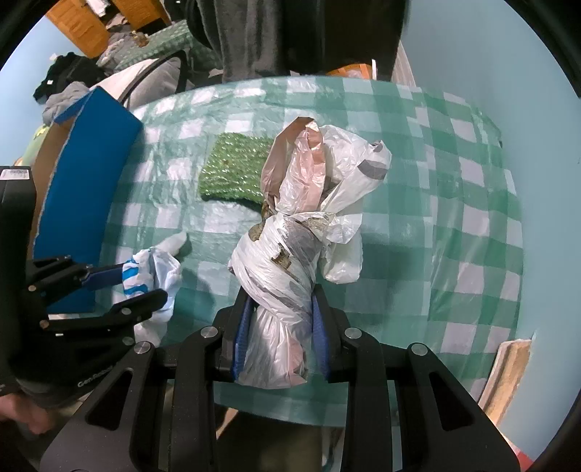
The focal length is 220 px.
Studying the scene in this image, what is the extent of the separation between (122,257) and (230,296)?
167 millimetres

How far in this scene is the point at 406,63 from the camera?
0.563 m

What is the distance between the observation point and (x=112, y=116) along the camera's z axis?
0.221 m

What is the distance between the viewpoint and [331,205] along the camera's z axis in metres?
0.100

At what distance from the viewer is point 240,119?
241 mm

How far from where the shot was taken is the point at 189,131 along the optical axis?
25.4 cm

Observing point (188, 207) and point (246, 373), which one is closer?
point (246, 373)

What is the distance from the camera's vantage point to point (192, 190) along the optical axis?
0.234 m

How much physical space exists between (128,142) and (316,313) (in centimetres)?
35.6

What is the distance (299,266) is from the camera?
9.9cm

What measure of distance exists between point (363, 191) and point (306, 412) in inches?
7.95

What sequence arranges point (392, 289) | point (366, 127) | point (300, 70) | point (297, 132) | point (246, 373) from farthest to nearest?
point (300, 70) > point (366, 127) > point (392, 289) > point (297, 132) > point (246, 373)

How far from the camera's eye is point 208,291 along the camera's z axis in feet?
0.682

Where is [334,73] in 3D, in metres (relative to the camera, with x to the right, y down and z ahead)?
(0.200, -0.601, 0.658)

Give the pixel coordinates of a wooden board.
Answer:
(508, 370)

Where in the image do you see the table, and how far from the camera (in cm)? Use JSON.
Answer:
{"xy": [454, 218], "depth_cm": 17.3}

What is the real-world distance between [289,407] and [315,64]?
1.864ft

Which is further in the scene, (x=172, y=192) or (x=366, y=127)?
(x=172, y=192)

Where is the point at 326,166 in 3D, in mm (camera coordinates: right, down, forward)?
(22, -33, 104)
